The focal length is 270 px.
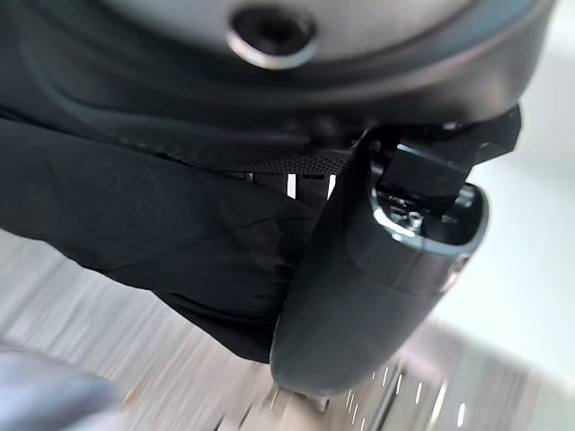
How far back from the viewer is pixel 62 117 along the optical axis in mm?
83

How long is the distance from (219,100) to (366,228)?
46 mm

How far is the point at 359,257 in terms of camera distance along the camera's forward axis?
0.076 metres

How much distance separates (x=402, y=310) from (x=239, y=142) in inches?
2.49

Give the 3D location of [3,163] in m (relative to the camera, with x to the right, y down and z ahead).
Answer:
(-0.104, -0.022, 0.093)

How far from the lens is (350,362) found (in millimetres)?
89

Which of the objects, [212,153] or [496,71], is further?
[212,153]

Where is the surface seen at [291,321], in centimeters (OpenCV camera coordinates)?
(-0.3, 3.3, 9.5)

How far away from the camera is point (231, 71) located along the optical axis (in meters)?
0.054

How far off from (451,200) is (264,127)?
4.8 cm

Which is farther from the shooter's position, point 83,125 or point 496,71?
point 83,125

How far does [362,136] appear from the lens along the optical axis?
68 mm

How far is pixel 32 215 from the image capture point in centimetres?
10.1

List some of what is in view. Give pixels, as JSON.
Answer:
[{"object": "dark cloth", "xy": [161, 233]}]

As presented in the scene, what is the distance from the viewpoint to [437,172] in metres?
0.062

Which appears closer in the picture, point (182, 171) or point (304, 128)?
point (304, 128)

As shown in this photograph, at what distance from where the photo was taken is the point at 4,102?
3.27 inches

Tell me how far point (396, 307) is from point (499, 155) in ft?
0.151
